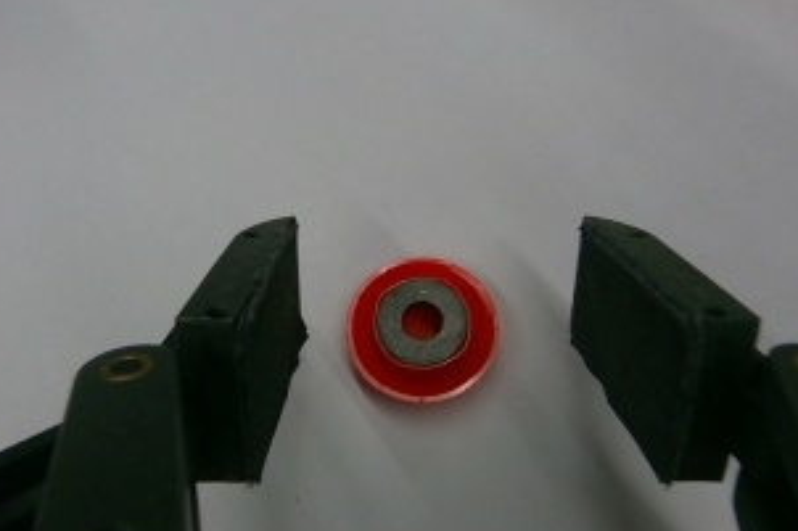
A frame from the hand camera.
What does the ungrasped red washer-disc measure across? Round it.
3 cm

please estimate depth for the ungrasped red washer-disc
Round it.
11 cm

